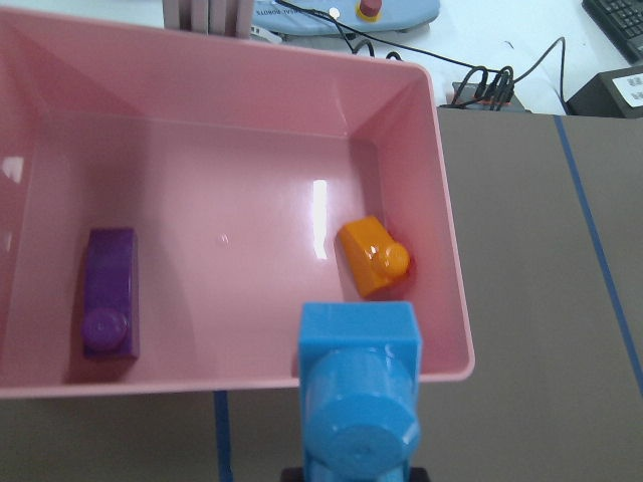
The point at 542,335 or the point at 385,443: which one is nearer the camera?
the point at 385,443
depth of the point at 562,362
around 17.3 inches
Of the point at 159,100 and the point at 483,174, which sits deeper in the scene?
the point at 483,174
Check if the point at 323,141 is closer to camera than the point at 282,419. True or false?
false
